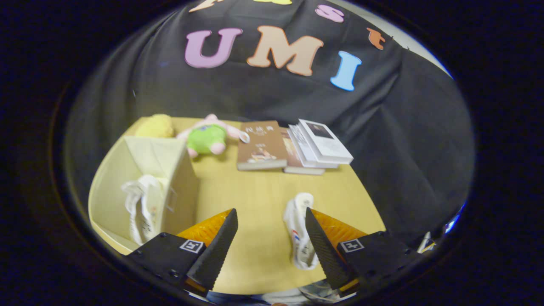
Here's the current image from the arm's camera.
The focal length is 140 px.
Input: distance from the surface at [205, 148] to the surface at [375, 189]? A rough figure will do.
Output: 95 cm
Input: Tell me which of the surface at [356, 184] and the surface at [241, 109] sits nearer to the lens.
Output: the surface at [356, 184]
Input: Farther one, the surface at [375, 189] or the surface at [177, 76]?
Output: the surface at [375, 189]
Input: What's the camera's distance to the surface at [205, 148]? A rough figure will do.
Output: 39 cm
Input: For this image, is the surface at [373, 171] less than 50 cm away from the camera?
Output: nope
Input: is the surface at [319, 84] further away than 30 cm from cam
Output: yep
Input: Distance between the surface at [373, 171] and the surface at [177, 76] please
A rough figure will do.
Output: 131 cm
